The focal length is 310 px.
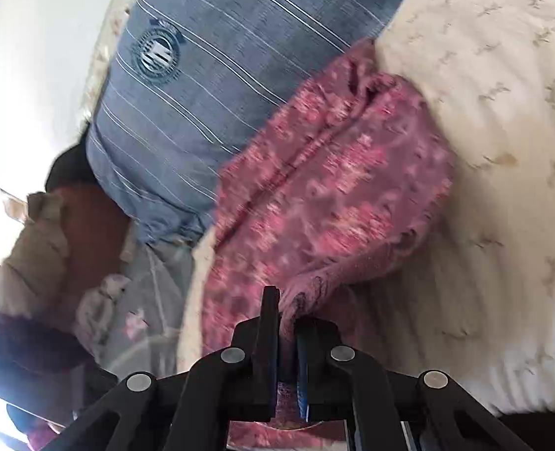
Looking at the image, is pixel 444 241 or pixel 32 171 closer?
pixel 444 241

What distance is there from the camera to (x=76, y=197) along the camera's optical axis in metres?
0.842

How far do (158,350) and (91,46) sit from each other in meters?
0.906

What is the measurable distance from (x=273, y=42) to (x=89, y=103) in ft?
2.436

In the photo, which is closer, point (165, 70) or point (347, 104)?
point (347, 104)

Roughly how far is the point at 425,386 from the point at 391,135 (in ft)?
0.742

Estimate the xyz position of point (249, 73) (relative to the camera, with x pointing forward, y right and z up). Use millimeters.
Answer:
(511, -52, 278)

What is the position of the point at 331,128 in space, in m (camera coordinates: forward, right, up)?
(0.341, 0.063, 0.114)

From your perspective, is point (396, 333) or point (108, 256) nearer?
point (396, 333)

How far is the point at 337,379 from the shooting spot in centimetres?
7.2

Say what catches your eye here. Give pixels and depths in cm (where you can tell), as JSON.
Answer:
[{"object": "cream cover", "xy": [547, 173]}, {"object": "round crest", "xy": [158, 55], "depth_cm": 53.0}]

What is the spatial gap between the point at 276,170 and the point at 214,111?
257 mm

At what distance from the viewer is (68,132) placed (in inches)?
36.49

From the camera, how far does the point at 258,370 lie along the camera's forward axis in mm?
76

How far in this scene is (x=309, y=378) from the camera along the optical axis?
7.3 centimetres

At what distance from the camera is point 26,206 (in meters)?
0.705

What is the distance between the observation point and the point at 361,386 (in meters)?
0.064

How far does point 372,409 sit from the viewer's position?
0.185 feet
